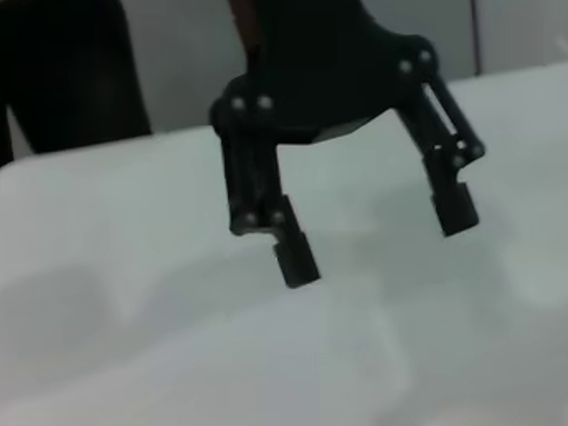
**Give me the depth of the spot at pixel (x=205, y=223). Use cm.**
65.2 cm

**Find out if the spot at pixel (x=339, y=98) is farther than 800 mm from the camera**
Nope

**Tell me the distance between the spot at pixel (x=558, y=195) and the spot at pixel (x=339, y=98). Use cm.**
31.5 cm

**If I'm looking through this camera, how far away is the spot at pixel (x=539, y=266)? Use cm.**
55.9 cm

